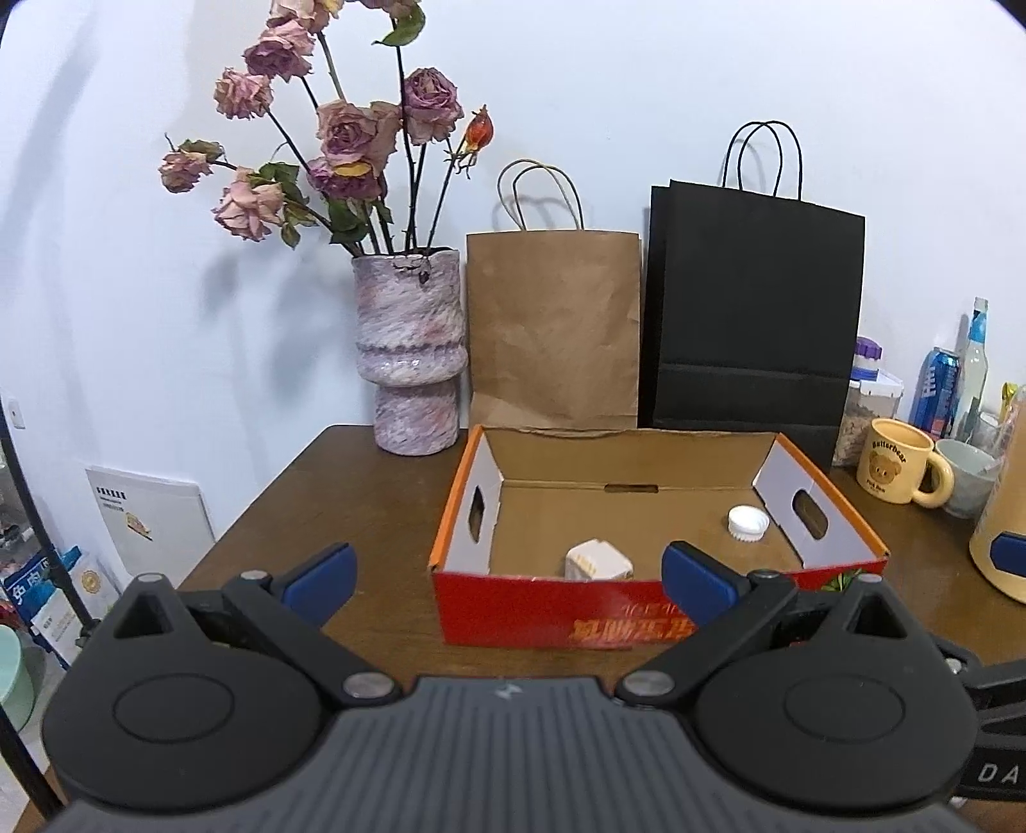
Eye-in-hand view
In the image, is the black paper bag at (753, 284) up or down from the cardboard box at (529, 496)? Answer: up
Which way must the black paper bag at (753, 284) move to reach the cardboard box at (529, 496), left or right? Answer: left
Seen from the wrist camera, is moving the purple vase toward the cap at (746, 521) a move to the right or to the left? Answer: right
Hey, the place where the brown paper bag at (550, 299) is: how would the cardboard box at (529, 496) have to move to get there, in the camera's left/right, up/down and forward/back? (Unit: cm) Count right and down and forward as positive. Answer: (2.7, -21.9, 4.9)
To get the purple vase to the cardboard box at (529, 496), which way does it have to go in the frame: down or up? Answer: down
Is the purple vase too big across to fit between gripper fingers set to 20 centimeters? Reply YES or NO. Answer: NO
